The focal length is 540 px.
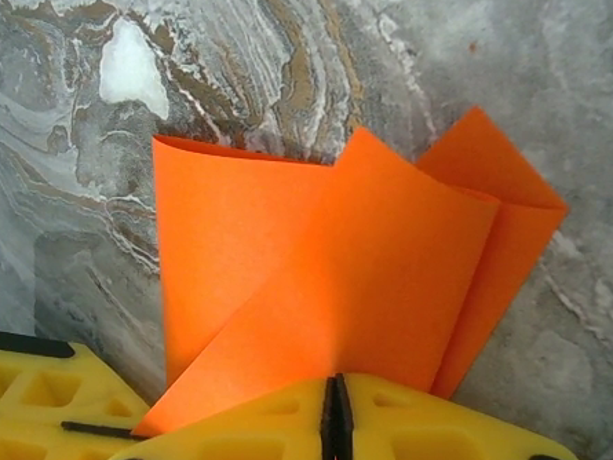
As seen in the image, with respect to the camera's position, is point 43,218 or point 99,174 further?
point 43,218

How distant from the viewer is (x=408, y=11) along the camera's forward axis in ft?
0.23

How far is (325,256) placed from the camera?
85 millimetres

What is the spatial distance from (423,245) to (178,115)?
2.15 inches

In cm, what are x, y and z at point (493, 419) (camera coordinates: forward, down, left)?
(7.3, 2.6, -2.5)

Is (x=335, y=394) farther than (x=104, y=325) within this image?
No

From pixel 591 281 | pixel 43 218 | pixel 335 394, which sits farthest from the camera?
pixel 43 218

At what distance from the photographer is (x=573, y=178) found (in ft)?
0.21

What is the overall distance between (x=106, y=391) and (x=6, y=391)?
0.02 m

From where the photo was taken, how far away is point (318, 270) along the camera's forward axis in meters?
0.09

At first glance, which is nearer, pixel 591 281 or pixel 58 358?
pixel 591 281

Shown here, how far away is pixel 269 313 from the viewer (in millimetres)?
97

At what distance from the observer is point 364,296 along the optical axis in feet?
0.27

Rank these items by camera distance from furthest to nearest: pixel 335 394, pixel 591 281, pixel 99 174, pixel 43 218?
pixel 43 218 → pixel 99 174 → pixel 335 394 → pixel 591 281

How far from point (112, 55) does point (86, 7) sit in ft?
0.04

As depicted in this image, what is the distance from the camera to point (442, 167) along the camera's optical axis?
7.2 cm

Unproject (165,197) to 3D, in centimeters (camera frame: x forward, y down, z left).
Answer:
(10.5, -0.6, 2.7)

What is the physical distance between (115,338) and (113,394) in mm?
17

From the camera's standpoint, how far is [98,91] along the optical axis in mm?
115

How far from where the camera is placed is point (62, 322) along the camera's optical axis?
0.15 m

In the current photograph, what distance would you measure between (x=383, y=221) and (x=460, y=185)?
1.2 centimetres

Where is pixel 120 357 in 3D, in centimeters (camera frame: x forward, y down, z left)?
(13.8, 3.2, 4.6)

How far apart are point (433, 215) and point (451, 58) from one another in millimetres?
21
